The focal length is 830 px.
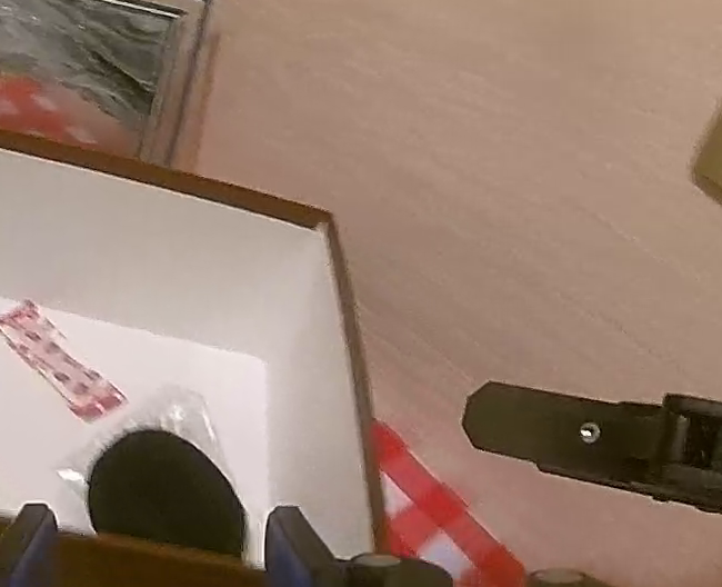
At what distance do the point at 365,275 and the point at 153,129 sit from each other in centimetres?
17.5

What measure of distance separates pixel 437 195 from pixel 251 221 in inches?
4.36

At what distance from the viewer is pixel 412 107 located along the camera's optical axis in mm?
483

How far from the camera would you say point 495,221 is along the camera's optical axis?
466 mm

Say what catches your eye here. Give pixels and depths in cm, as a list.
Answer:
- red-patterned packet (60, 364): 45.2 cm
- black round puff (166, 491): 37.6 cm

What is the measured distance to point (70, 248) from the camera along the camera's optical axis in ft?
1.500

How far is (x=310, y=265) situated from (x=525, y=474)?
17.7cm

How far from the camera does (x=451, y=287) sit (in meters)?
0.493

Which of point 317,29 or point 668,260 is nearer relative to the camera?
point 668,260

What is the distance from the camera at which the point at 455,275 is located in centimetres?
48.8

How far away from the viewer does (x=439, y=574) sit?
9.8 centimetres

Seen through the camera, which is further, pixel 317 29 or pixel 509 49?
pixel 317 29

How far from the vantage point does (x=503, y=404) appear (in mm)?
221

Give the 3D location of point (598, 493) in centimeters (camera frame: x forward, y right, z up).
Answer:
(45.1, 13.9, -11.0)

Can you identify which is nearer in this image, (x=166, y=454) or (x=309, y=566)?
(x=309, y=566)

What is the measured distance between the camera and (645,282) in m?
0.415

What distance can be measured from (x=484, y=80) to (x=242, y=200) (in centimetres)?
15.2

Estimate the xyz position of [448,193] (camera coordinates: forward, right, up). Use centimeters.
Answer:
(48.1, 5.2, 5.7)
